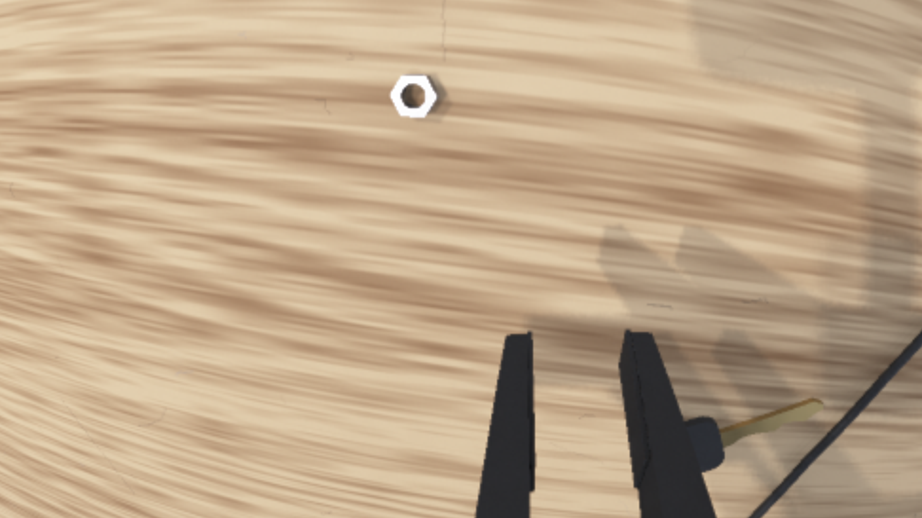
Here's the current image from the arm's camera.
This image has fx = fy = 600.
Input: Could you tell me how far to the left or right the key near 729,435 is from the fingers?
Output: Approximately 2 inches to the right.
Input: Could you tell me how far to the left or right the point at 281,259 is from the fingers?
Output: Approximately 3 inches to the left.
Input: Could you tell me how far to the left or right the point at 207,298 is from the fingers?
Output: Approximately 4 inches to the left.
